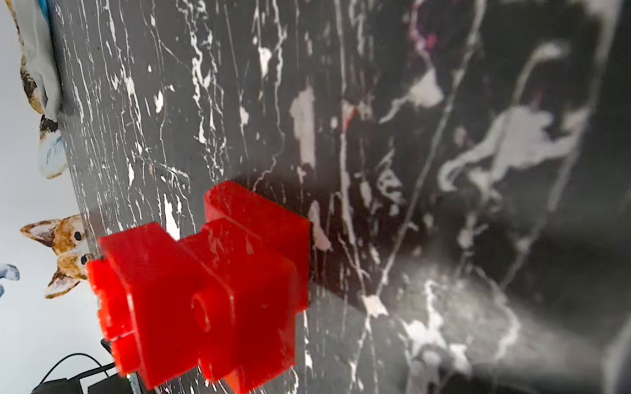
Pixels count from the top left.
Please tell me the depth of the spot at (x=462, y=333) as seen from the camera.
I'd say 86 mm.
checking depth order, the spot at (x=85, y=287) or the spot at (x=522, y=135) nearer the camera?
The spot at (x=522, y=135).
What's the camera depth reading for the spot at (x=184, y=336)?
Close to 91 mm.
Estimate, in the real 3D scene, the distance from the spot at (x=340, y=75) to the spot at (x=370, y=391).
My estimate is 83 mm.
